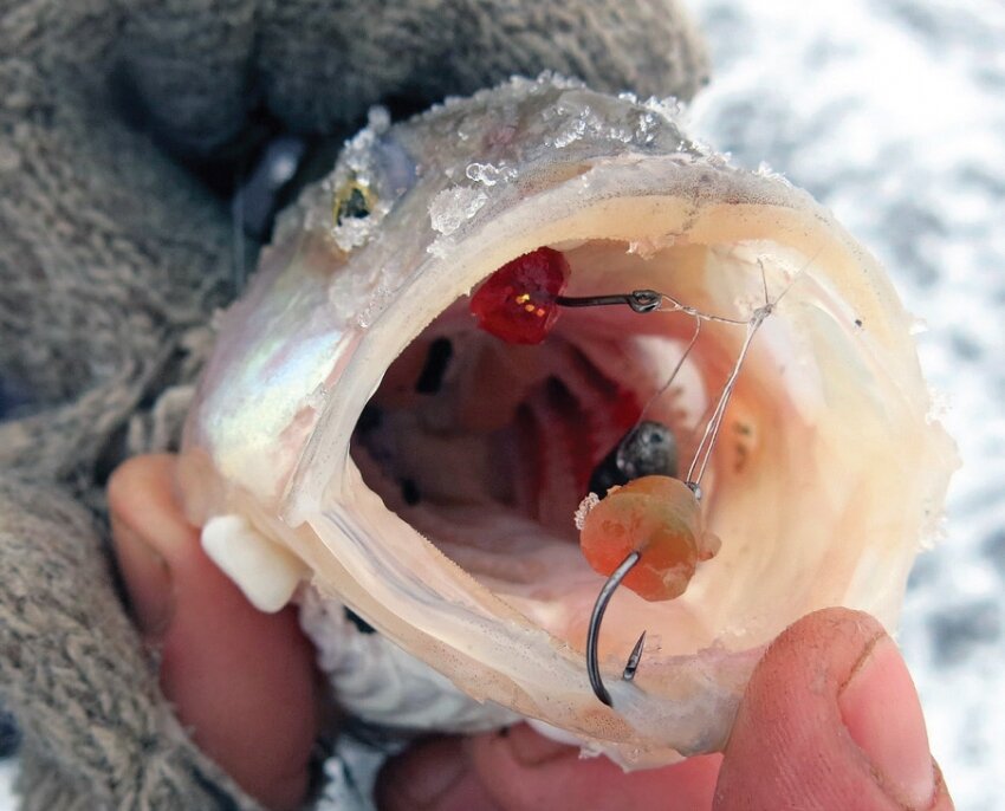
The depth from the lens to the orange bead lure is 11.4 cm.
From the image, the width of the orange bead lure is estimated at 1.0 cm.
